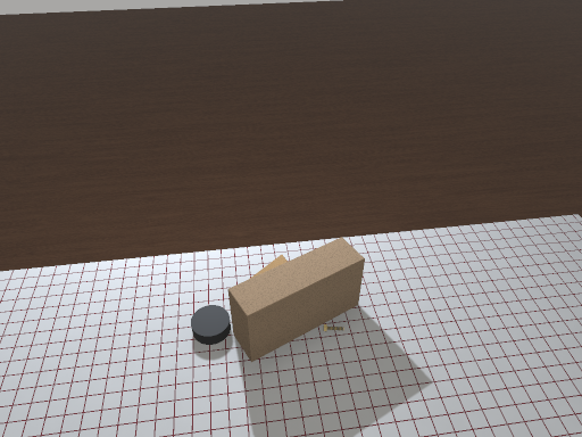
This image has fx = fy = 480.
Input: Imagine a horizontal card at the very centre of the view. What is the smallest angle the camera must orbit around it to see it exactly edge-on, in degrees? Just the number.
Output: 40
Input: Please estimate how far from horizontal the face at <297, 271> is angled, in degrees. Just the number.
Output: 0
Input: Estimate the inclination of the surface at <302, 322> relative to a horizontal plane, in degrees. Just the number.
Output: 90
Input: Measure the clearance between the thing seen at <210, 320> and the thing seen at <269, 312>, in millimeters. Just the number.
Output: 7
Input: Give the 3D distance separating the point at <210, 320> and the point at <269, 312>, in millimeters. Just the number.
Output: 119
